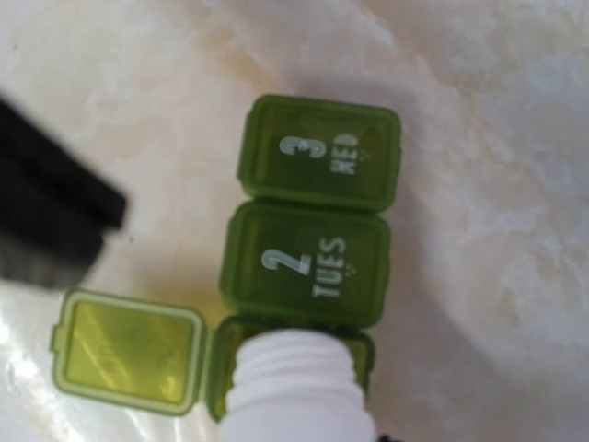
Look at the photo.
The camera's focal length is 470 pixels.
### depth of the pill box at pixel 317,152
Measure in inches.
4.7 in.

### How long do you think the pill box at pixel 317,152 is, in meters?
0.041 m.

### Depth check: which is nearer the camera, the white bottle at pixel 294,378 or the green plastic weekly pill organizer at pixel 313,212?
The white bottle.

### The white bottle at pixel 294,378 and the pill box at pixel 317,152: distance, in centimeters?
5.8 cm.

